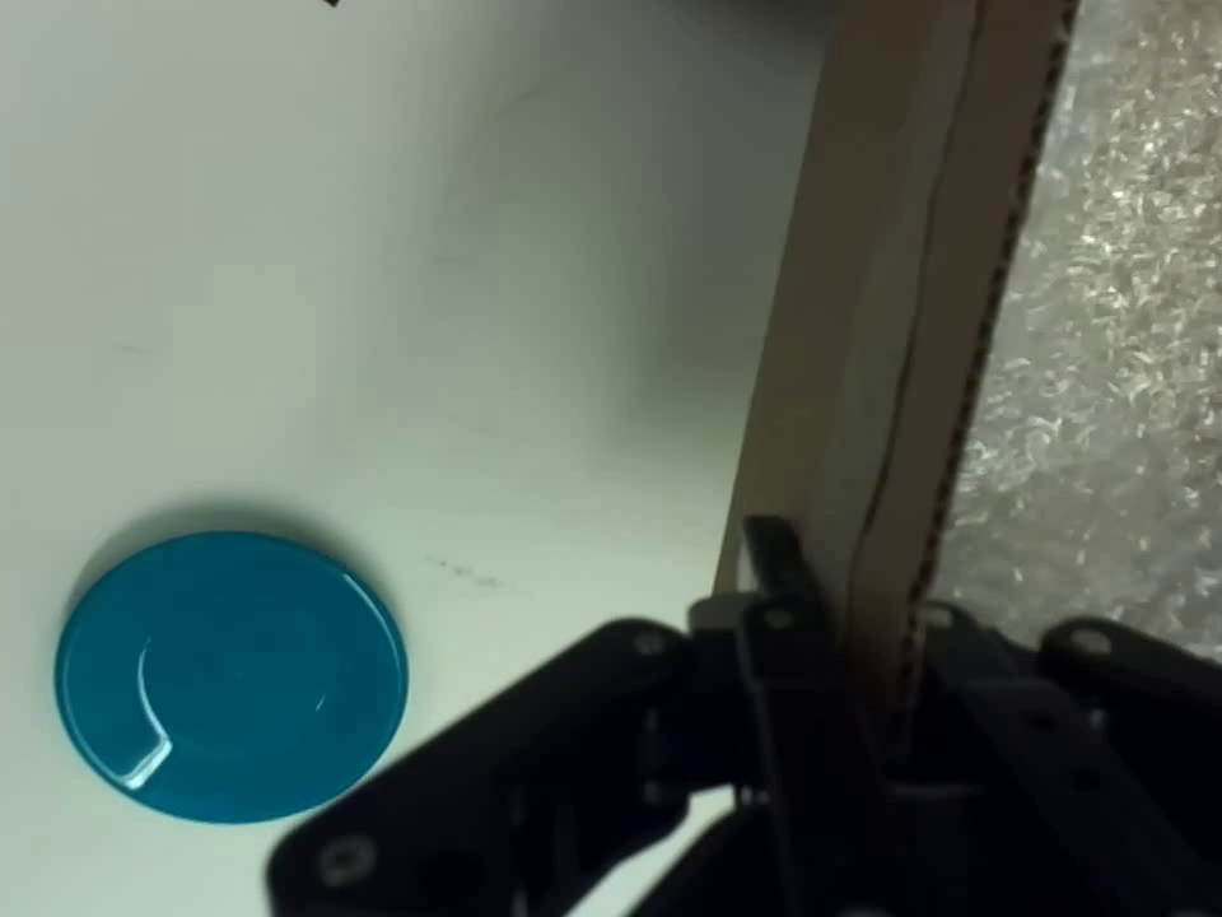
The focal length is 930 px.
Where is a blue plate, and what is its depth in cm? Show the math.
Pixel: (228, 653)
Endpoints: (55, 677), (406, 677)
Size in pixels = 406 - 55 = 351 px
Physical size ~ 9.9 cm
Distance = focal length * physical size / size in pixels = 930 * 9.9 / 351 = 26.2 cm
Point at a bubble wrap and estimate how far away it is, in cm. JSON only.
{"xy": [1195, 466], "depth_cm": 21.7}
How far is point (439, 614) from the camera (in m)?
0.291
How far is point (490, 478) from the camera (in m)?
0.282
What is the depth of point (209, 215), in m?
0.249
